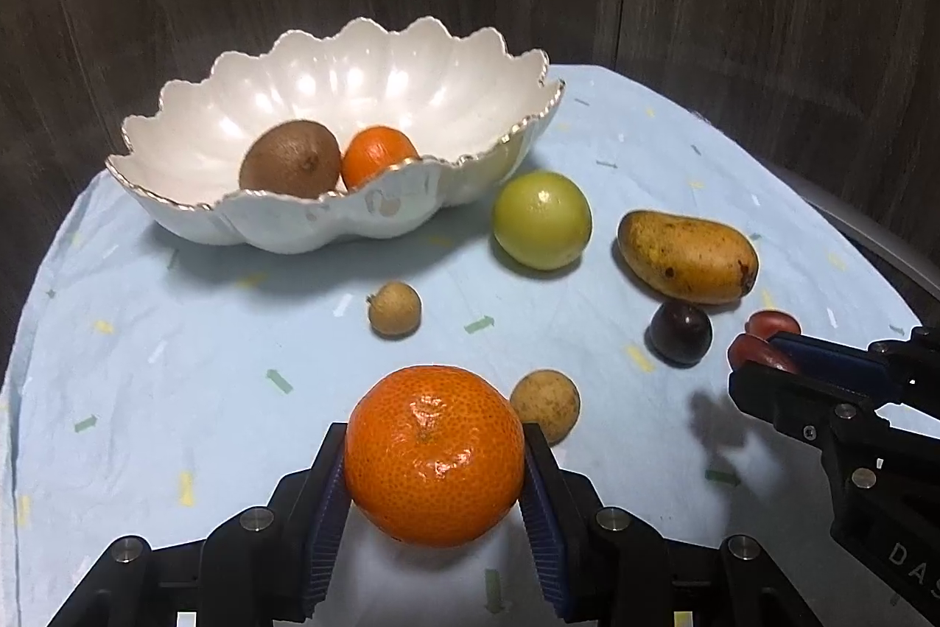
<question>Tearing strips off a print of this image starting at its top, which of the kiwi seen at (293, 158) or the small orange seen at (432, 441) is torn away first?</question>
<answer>the kiwi</answer>
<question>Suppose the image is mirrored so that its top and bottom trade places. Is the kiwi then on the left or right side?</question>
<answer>left</answer>
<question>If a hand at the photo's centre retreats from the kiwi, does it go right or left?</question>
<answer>right</answer>
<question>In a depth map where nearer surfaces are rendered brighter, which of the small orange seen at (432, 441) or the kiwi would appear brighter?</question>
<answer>the small orange</answer>
